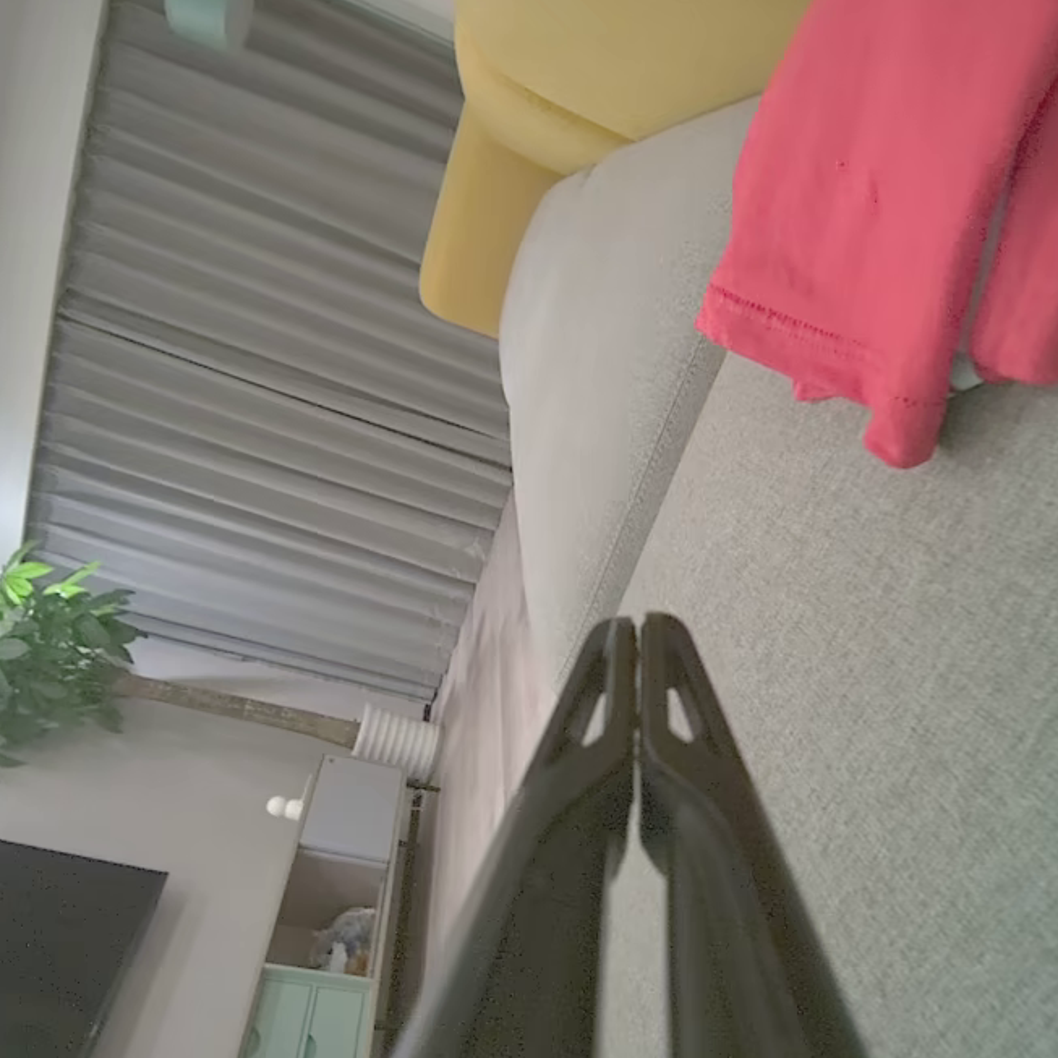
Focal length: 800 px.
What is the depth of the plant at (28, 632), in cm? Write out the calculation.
Actual size ≈ 71.2 cm
Endpoints: (5, 564), (62, 728)
Size in the image = √((62 - 5)² + (728 - 564)²) = 174 px
Distance from the camera = focal length × actual size / size in the image = 800 × 71.2 / 174 = 327.4 cm
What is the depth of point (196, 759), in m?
3.31
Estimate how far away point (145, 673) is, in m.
3.52
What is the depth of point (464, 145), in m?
2.58
